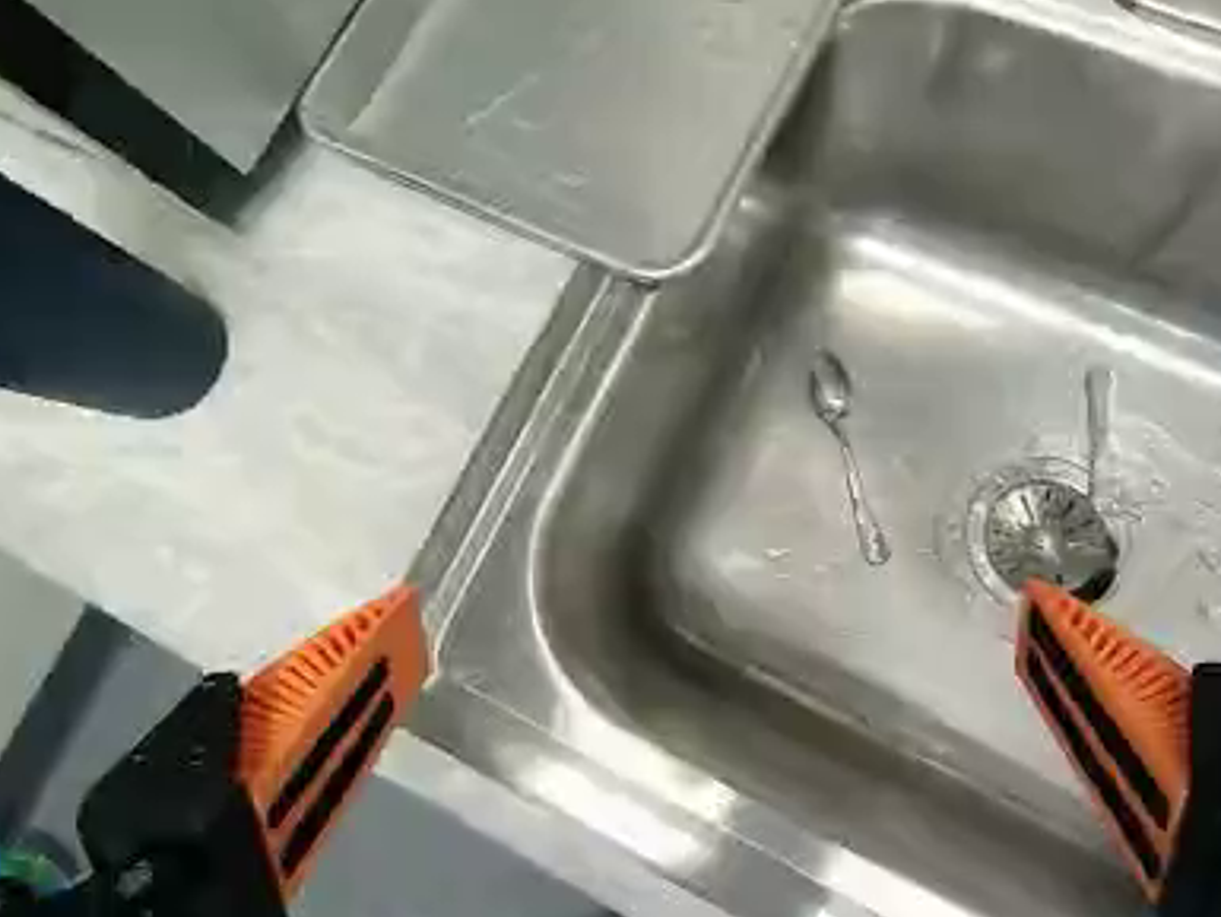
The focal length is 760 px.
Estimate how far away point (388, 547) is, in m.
0.36
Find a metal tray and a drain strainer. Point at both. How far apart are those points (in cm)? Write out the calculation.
Metal tray: pixel (575, 55), depth ~ 41.0 cm
Drain strainer: pixel (1035, 525), depth ~ 54.4 cm
Offset in the image plane ~ 41.1 cm
Depth offset = 54.4 - 41.0 = 13.4 cm
Straight-line distance = sqrt(offset in the image plane**2 + depth offset**2) = sqrt(41.1**2 + 13.4**2) = 43.2 cm
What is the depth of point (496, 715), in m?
0.34
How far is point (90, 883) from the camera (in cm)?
10.2
